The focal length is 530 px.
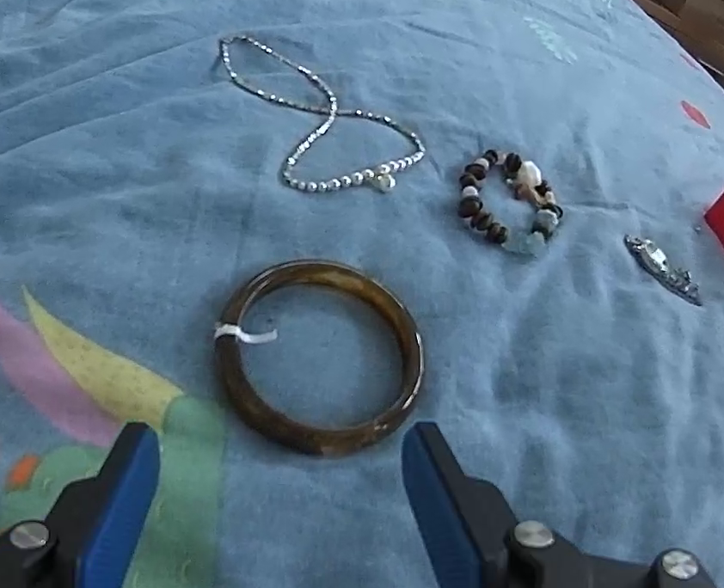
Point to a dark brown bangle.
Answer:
(319, 357)

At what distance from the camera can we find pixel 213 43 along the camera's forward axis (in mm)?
277

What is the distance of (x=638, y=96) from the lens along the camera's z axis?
0.451 metres

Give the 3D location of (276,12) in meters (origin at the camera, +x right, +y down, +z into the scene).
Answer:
(-0.053, -0.192, 0.319)

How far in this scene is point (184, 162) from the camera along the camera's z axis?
217 mm

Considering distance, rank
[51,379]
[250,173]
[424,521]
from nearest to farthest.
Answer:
[424,521] → [51,379] → [250,173]

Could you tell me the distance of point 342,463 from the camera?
6.67 inches

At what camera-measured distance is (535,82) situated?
36.7 cm

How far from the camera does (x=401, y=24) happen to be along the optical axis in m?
0.354

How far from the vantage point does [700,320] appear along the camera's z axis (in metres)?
0.265

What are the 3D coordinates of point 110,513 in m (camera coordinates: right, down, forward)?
(-0.043, 0.039, 0.079)

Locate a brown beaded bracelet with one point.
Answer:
[507, 210]

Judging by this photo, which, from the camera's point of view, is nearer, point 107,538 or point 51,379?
point 107,538

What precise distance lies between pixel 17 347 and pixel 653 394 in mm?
272

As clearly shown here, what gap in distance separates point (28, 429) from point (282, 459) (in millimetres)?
85

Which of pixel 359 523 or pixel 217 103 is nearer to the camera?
pixel 359 523

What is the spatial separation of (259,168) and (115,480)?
6.65 inches

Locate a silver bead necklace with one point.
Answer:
[332, 114]

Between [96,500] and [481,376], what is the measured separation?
157 millimetres

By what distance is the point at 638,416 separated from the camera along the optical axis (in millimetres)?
216
